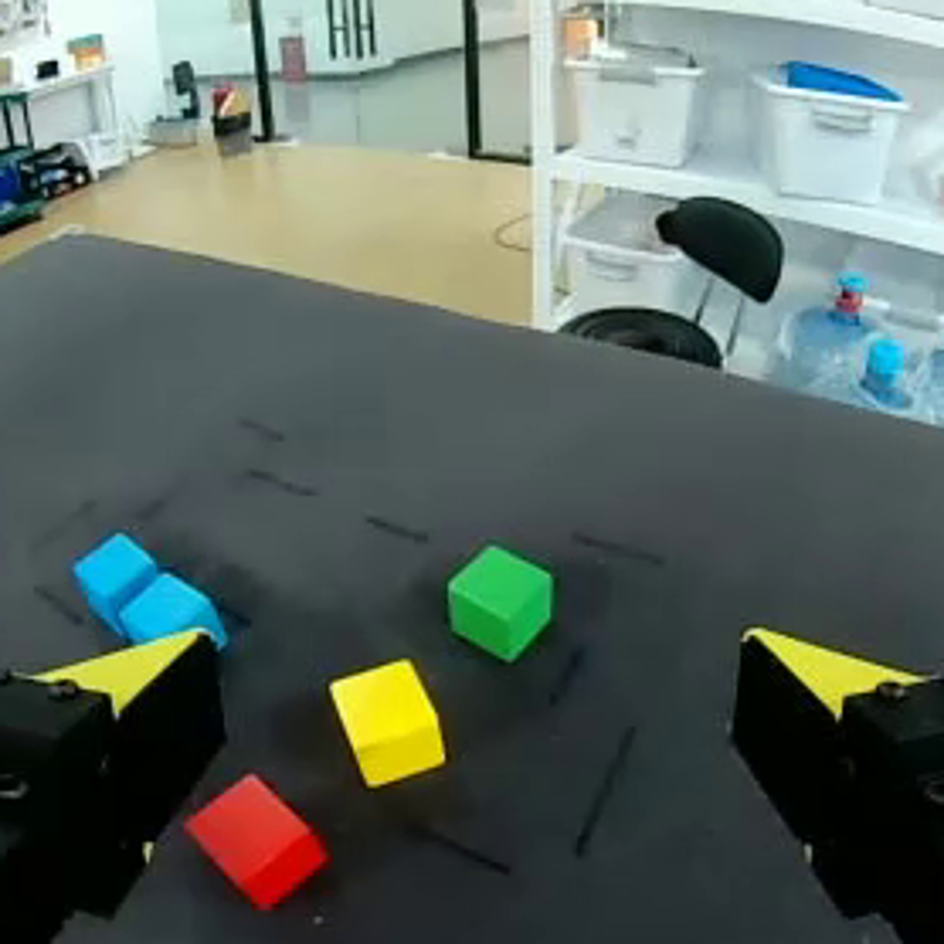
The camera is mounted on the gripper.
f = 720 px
Is the green cube's width under 30 mm? Yes or no? Answer: no
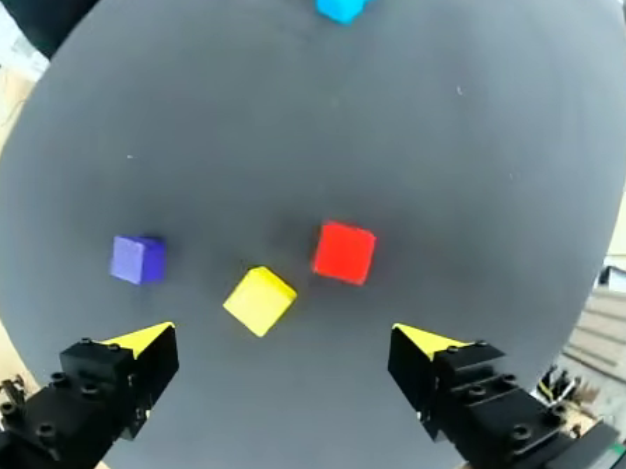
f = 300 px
Is the red cube near (x=345, y=251)'s width under 80 mm? Yes or no? Answer: yes
